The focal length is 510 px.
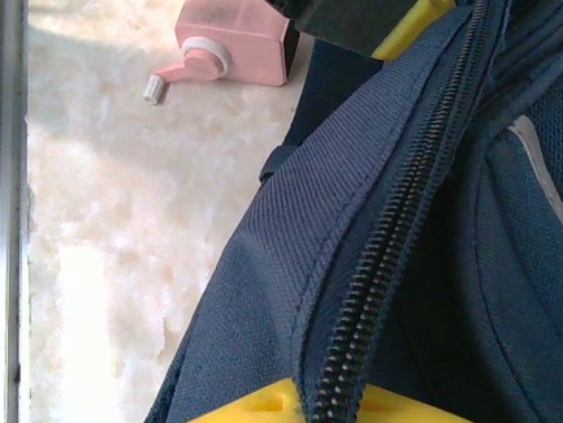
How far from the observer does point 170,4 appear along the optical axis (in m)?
0.430

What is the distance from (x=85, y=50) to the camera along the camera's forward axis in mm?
415

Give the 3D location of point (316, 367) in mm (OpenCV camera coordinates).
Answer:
(5, 23, 75)

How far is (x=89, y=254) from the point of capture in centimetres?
34.5

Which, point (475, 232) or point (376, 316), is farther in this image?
point (475, 232)

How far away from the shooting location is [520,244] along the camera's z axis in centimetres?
14.6

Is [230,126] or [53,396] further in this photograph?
[230,126]

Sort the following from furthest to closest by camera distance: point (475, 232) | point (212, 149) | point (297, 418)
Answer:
1. point (212, 149)
2. point (475, 232)
3. point (297, 418)

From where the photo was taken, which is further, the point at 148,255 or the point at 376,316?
the point at 148,255

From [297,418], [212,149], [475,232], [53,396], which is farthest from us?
[212,149]

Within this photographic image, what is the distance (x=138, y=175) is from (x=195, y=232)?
0.062m

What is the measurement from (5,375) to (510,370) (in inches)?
11.87

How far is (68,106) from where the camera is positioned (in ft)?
1.294

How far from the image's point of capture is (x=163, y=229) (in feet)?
1.148

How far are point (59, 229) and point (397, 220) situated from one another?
0.317 metres

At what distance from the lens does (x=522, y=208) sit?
0.484 ft

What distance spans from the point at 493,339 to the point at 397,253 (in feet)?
0.234

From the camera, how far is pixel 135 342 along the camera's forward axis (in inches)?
12.61

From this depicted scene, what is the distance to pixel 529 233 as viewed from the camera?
0.147 m

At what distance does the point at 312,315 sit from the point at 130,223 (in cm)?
29.3

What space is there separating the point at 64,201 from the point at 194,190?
90mm

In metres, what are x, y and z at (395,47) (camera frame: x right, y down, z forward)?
(0.047, -0.068, 0.209)

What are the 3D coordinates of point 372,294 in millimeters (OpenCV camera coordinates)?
(14, 13, 78)
